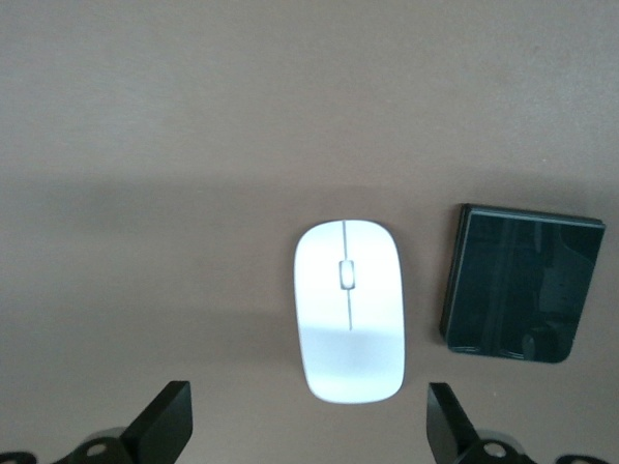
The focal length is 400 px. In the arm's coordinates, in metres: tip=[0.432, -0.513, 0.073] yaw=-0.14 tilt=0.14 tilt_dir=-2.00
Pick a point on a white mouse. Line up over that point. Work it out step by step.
White mouse: at (349, 311)
Going straight down, the gripper lands at: (320, 340)
Offset right in the picture: about 0.016 m
Offset up in the picture: about 0.017 m
Picture right, in the arm's axes = (cos(yaw), sin(yaw)) = (cos(-0.14), sin(-0.14)) = (0.990, -0.140)
Picture up, in the arm's axes = (-sin(yaw), cos(yaw)) = (0.140, 0.990)
Move = offset right * picture right + offset up * picture up = 0.016 * (0.990, -0.140) + 0.017 * (0.140, 0.990) = (0.018, 0.015) m
Target = tip + move = (0.432, -0.513) + (0.018, 0.015) = (0.450, -0.498) m
Distance to move = sqrt(0.018^2 + 0.015^2) = 0.023 m
Lined up to begin with (within 0.02 m)? 0.023 >= 0.02, so no
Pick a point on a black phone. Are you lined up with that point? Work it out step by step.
Black phone: at (522, 282)
Going straight down, the gripper lands at: (320, 340)
Offset right in the picture: about 0.111 m
Offset up in the picture: about 0.032 m
Picture right, in the arm's axes = (cos(yaw), sin(yaw)) = (cos(-0.14), sin(-0.14)) = (0.990, -0.140)
Picture up, in the arm's axes = (-sin(yaw), cos(yaw)) = (0.140, 0.990)
Move = offset right * picture right + offset up * picture up = 0.111 * (0.990, -0.140) + 0.032 * (0.140, 0.990) = (0.114, 0.016) m
Target = tip + move = (0.432, -0.513) + (0.114, 0.016) = (0.546, -0.497) m
Distance to move = sqrt(0.114^2 + 0.016^2) = 0.115 m
Lined up (within 0.02 m)? 0.115 >= 0.02, so no
